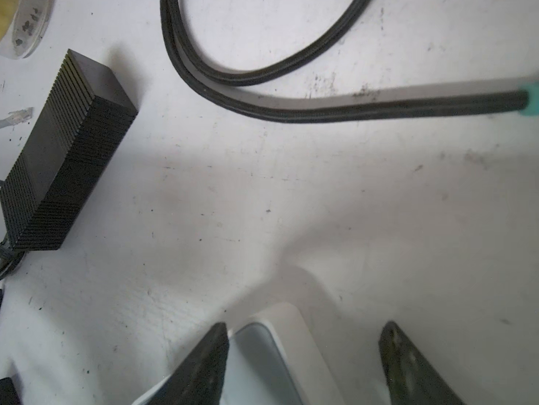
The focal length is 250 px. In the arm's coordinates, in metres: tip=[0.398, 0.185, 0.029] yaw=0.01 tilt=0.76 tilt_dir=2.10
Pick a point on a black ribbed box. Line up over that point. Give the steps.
Black ribbed box: at (88, 112)
Spot straight below the gripper: (320, 321)
Offset right in the picture ≈ -0.155 m
Offset up in the picture ≈ 0.114 m
Picture right, in the arm's axes = (cos(yaw), sin(yaw)) = (cos(0.01), sin(0.01)) = (1.000, 0.010)
Picture up, in the arm's axes = (-sin(yaw), cos(yaw)) = (-0.010, 1.000)
Move = offset right × picture right + offset up × picture up = -0.155 × (1.000, 0.010) + 0.114 × (-0.010, 1.000) = (-0.156, 0.112) m
Goal = tip + move = (0.398, 0.185) + (-0.156, 0.112) = (0.242, 0.297) m
Distance to move = √((-0.156)² + 0.112²) = 0.192 m
Lined up already (within 0.02 m)? 0.192 ≥ 0.02, so no
